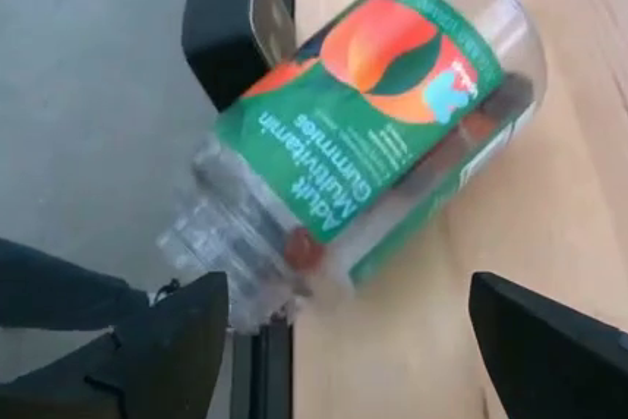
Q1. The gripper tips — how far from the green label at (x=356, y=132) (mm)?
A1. 37 millimeters.

